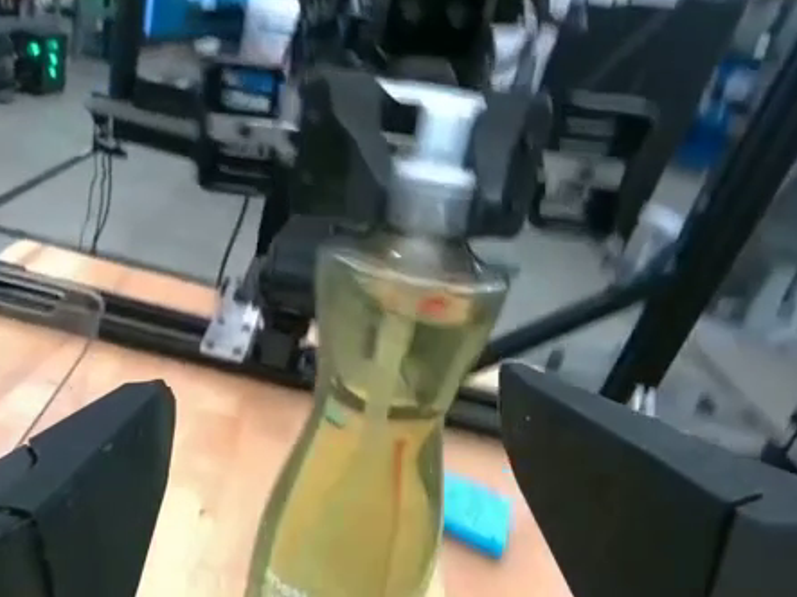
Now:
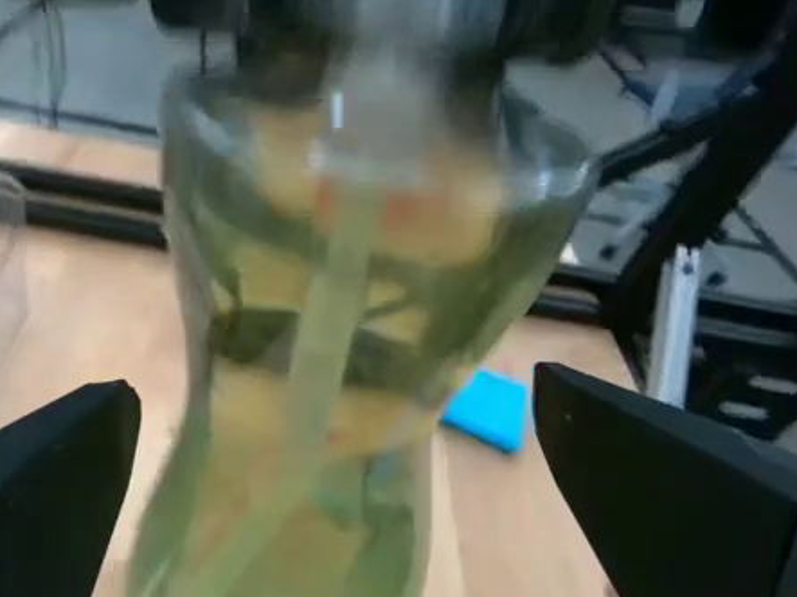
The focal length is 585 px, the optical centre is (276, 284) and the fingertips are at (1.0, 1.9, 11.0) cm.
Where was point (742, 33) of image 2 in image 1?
[603, 224]
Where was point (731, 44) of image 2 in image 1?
[601, 229]
